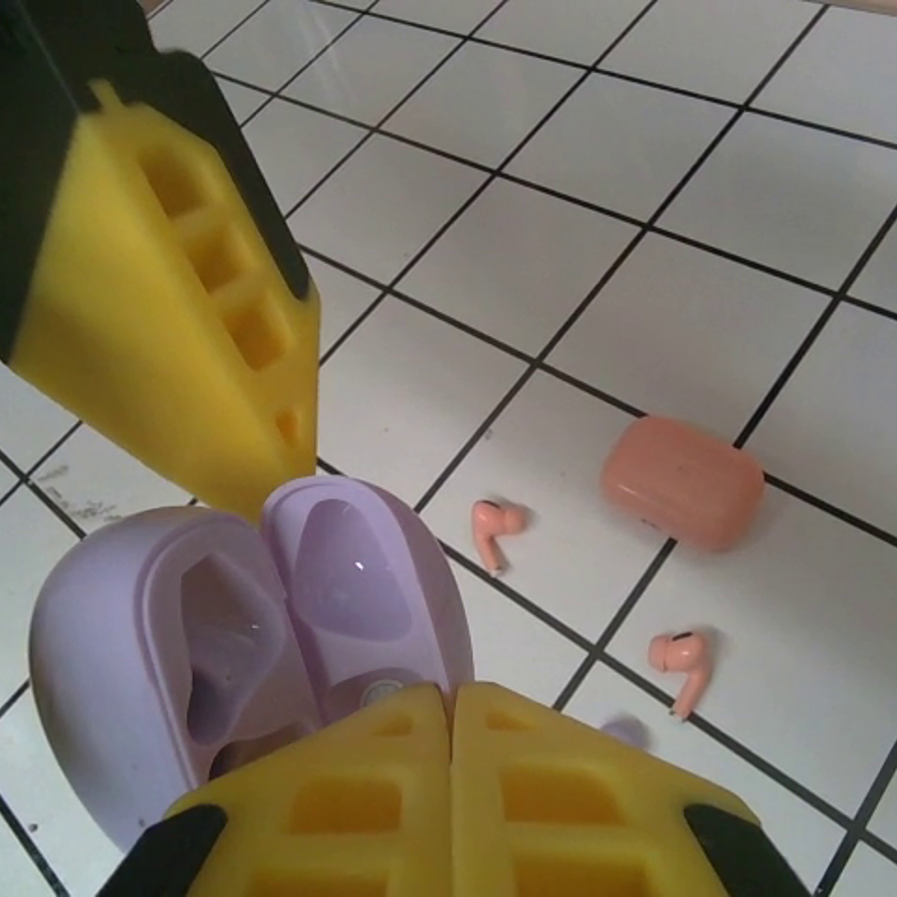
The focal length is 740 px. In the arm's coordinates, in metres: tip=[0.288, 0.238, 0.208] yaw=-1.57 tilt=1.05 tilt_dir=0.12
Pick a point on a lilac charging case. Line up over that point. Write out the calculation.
Lilac charging case: pixel (193, 654)
Going straight down, the gripper lands at: (451, 728)
Offset right in the picture ≈ -0.024 m
Offset up in the picture ≈ 0.004 m
Picture right, in the arm's axes = (cos(yaw), sin(yaw)) = (cos(-1.57), sin(-1.57)) = (0.001, -1.000)
Picture up, in the arm's axes = (-sin(yaw), cos(yaw)) = (1.000, 0.001)
Move = offset right × picture right + offset up × picture up = -0.024 × (0.001, -1.000) + 0.004 × (1.000, 0.001) = (0.004, 0.024) m
New position = tip + move = (0.288, 0.238) + (0.004, 0.024) = (0.292, 0.262) m
Length of the move = √(0.004² + 0.024²) = 0.024 m
Lined up before moving (within 0.02 m)? 0.024 ≥ 0.02, so no
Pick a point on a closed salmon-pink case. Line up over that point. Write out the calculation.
Closed salmon-pink case: pixel (683, 483)
Going straight down, the gripper lands at: (451, 728)
Offset right in the picture ≈ 0.059 m
Offset up in the picture ≈ 0.125 m
Picture right, in the arm's axes = (cos(yaw), sin(yaw)) = (cos(-1.57), sin(-1.57)) = (0.001, -1.000)
Picture up, in the arm's axes = (-sin(yaw), cos(yaw)) = (1.000, 0.001)
Move = offset right × picture right + offset up × picture up = 0.059 × (0.001, -1.000) + 0.125 × (1.000, 0.001) = (0.125, -0.059) m
New position = tip + move = (0.288, 0.238) + (0.125, -0.059) = (0.413, 0.179) m
Length of the move = √(0.125² + (-0.059)²) = 0.138 m
Lined up before moving (within 0.02 m)? 0.138 ≥ 0.02, so no
